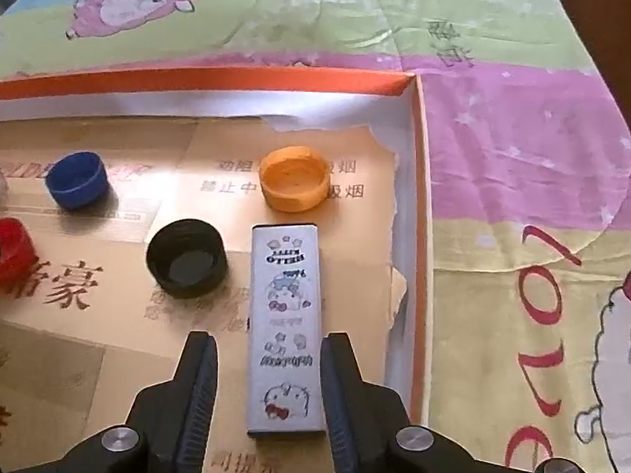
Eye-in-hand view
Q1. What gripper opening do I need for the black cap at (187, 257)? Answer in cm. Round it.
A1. 3 centimetres

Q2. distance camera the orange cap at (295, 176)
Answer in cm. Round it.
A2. Depth: 21 centimetres.

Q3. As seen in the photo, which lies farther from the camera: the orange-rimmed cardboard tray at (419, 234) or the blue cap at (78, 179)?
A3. The blue cap is the more distant one.

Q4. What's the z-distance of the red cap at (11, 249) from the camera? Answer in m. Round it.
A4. The camera is 0.19 metres from the red cap at (11, 249).

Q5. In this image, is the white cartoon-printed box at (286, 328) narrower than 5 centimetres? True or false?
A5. True

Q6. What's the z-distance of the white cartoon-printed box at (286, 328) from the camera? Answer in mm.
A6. I'd say 158 millimetres.

